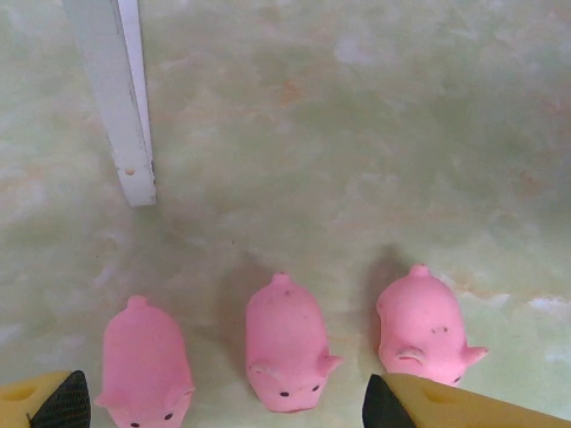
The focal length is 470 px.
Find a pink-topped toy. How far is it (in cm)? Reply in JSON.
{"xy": [148, 387], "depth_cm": 15.3}
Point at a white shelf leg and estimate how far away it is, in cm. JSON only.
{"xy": [103, 14], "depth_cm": 10.4}
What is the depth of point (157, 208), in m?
0.203
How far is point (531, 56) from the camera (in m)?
0.249
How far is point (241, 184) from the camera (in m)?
0.210
